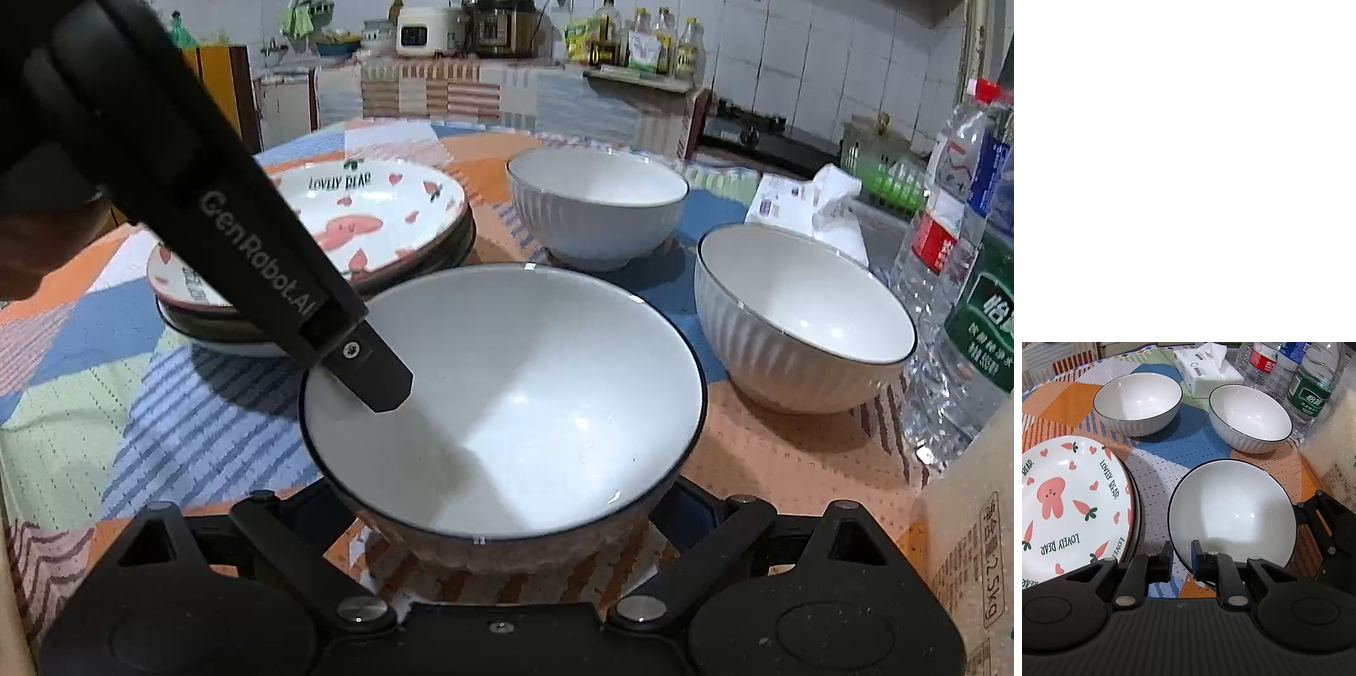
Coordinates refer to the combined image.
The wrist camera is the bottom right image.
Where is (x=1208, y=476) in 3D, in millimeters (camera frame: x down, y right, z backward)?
(-32, 19, -184)

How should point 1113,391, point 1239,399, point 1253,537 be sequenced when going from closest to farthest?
point 1253,537, point 1113,391, point 1239,399

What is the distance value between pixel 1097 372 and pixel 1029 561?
0.416 meters

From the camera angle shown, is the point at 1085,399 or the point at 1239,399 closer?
the point at 1239,399

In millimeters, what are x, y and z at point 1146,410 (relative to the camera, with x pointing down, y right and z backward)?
(-151, -64, -262)

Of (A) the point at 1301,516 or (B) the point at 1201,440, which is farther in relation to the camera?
(B) the point at 1201,440

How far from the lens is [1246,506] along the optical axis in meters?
0.198

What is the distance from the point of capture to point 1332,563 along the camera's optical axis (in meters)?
0.121

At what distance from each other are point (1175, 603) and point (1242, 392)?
0.293m

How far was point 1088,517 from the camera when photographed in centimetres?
18.1

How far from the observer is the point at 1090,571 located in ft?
0.265

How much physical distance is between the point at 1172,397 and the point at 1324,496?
0.231 meters

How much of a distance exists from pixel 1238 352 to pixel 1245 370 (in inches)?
2.43

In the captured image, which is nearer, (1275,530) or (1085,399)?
(1275,530)

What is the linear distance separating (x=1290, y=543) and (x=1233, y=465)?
0.307ft

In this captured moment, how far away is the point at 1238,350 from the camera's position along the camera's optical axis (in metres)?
0.323

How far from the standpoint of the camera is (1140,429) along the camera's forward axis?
20.8cm

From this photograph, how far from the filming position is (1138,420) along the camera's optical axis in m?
0.191

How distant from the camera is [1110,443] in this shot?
0.810 feet

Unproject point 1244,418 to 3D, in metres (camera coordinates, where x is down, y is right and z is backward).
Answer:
(-0.139, 0.087, -0.266)

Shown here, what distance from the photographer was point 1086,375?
1.044ft

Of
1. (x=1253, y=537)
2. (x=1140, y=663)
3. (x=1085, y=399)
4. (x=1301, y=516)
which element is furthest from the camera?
(x=1085, y=399)

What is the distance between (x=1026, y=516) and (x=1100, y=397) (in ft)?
0.608
